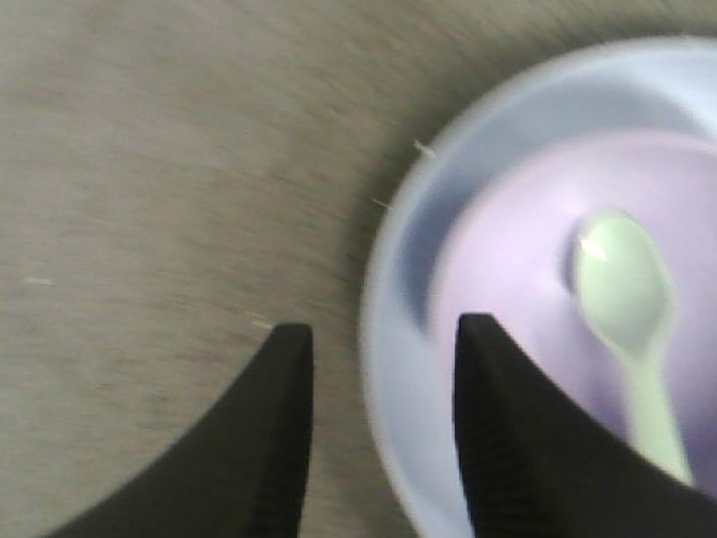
If the hand keeps moving straight where it points, how far until the fingertips are level with the spoon?
Options: 14.1 centimetres | 20.2 centimetres | 6.9 centimetres | 9.9 centimetres
14.1 centimetres
Is the spoon rightward of where the gripper currently is?
Options: No | Yes
Yes
